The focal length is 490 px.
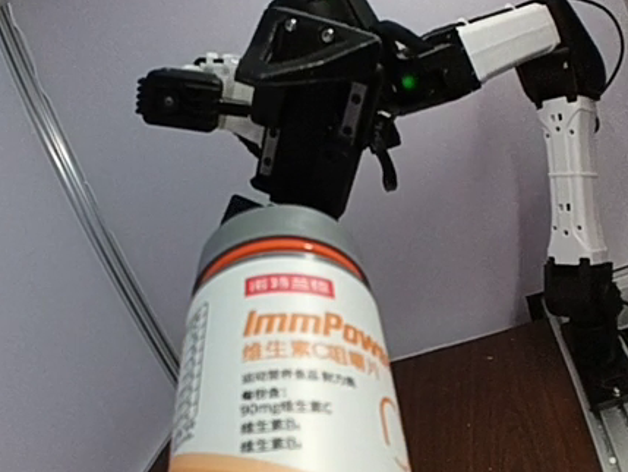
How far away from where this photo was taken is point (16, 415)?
617 millimetres

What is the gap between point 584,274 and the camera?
494 millimetres

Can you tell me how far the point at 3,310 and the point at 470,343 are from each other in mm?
753

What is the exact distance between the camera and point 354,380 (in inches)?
3.69

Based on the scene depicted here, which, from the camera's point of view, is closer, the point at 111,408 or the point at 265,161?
the point at 265,161

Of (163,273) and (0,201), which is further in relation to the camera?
(163,273)

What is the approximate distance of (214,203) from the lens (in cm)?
86.0

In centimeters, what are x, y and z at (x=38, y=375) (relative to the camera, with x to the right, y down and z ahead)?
(-44.4, 21.8, 68.5)

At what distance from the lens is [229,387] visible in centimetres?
8.9

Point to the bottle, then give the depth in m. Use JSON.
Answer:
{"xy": [299, 421], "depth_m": 0.082}

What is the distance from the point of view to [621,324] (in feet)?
1.966

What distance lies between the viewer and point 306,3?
0.327 m

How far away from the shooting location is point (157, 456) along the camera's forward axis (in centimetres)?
81.5

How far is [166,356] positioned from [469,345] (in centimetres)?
61.0

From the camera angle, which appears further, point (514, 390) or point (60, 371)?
point (60, 371)

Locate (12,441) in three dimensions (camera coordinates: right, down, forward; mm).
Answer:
(-448, 296, 589)

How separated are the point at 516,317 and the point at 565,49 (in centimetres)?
46.9

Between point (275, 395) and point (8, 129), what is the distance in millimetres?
950
